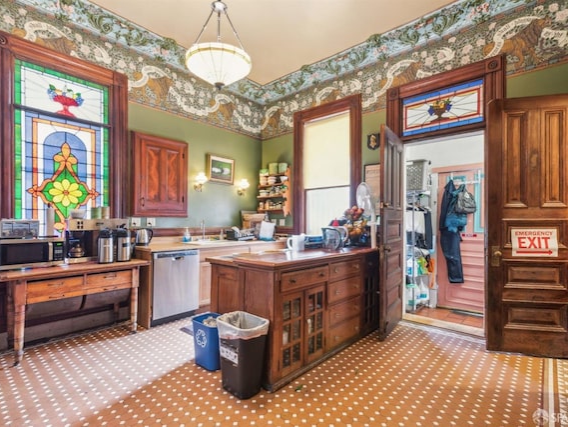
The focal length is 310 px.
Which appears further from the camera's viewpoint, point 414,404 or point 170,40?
point 170,40

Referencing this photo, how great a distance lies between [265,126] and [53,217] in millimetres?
3568

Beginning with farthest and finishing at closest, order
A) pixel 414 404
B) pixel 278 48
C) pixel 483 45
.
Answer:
pixel 278 48 → pixel 483 45 → pixel 414 404

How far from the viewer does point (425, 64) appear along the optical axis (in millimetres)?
3836

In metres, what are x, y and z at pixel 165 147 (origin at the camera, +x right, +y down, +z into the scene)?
(-1.65, -0.91, 4.31)

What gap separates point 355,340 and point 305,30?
11.7 feet

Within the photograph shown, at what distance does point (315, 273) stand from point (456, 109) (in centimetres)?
257

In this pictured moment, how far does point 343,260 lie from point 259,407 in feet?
4.68

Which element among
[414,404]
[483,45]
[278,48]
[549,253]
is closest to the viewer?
[414,404]

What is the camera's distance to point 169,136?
4.41 meters

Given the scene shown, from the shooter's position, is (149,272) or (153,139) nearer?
(149,272)

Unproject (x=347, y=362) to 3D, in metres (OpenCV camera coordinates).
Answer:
(0.56, 1.31, 2.77)

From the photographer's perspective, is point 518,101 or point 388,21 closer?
point 518,101

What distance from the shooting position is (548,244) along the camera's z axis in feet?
9.22

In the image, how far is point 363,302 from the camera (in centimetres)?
329

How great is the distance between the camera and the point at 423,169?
175 inches

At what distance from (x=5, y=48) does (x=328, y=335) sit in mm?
4206

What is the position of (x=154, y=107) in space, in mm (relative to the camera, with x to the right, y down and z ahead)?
(-1771, -1443, 4246)

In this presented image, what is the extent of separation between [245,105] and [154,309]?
3.62 meters

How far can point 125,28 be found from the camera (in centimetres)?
370

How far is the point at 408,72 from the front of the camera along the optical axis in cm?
398

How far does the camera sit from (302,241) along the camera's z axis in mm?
3123

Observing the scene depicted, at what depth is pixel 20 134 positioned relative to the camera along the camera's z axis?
324cm
